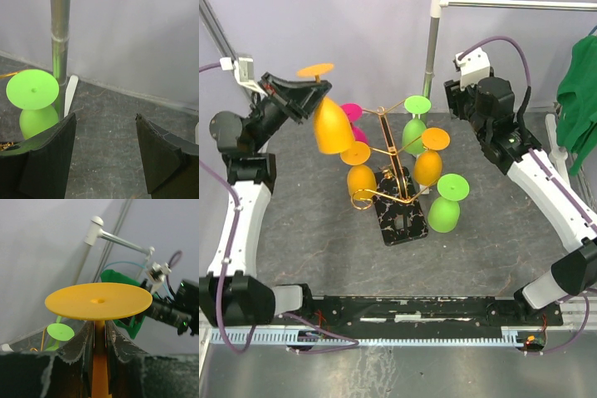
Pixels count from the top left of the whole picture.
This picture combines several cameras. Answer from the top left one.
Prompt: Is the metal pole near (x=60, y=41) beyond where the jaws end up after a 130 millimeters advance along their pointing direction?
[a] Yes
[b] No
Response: [b]

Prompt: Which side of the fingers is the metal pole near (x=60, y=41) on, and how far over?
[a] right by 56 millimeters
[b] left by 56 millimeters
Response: [b]

